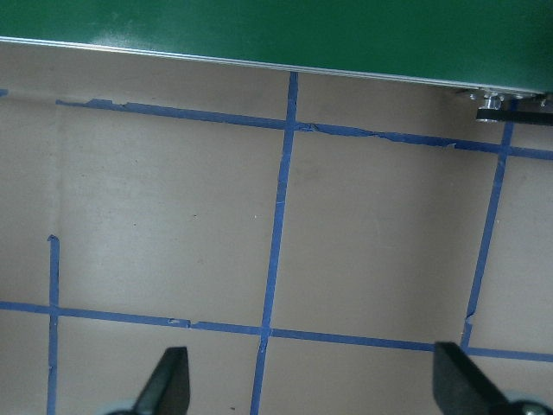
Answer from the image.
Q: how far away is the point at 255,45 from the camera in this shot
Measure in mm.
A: The camera is 352 mm from the point at 255,45.
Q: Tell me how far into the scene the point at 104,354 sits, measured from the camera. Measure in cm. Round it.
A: Its depth is about 48 cm.
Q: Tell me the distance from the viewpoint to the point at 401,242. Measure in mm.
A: Roughly 458 mm.
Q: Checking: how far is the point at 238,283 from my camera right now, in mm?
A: The depth is 464 mm.
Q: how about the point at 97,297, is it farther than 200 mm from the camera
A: Yes.
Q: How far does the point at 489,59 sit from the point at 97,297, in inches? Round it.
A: I'd say 19 in.
